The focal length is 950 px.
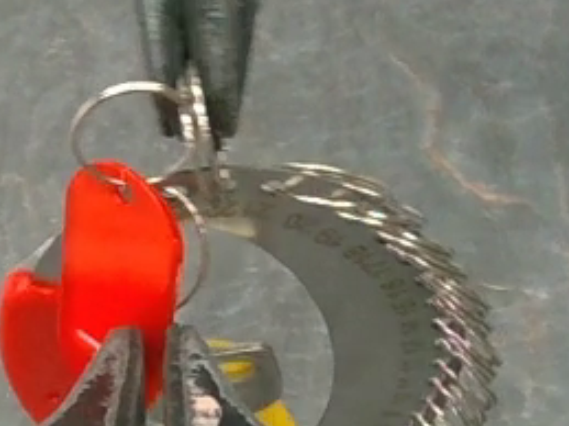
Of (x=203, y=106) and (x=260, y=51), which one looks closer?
(x=203, y=106)

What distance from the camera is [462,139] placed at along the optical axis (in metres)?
0.655

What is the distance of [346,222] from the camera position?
0.162 metres

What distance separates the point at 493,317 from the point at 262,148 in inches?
8.65

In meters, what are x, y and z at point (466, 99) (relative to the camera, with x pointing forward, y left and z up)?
(0.680, -0.123, 0.078)

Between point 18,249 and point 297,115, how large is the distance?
233 mm

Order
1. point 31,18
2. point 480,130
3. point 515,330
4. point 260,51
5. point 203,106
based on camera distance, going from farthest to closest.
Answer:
point 31,18
point 260,51
point 480,130
point 515,330
point 203,106

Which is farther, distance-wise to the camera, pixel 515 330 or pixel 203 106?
pixel 515 330

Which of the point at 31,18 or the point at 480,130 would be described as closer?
the point at 480,130

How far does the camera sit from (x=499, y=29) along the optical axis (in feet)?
2.360

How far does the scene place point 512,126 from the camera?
65.1cm

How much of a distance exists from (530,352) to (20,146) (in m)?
0.453

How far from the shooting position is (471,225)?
0.606 meters

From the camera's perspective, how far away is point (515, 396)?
522 millimetres

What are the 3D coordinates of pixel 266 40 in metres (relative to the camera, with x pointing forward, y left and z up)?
(0.786, 0.017, 0.141)

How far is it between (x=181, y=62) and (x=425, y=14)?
64.1 centimetres

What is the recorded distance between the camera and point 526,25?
71.4cm

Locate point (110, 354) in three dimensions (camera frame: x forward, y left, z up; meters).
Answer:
(0.128, 0.024, -0.019)

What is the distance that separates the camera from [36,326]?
16.9 cm

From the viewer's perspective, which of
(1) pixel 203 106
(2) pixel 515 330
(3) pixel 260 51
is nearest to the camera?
(1) pixel 203 106

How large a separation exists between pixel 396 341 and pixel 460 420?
1.9cm

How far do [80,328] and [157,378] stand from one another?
0.071 ft

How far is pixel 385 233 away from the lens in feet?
0.539
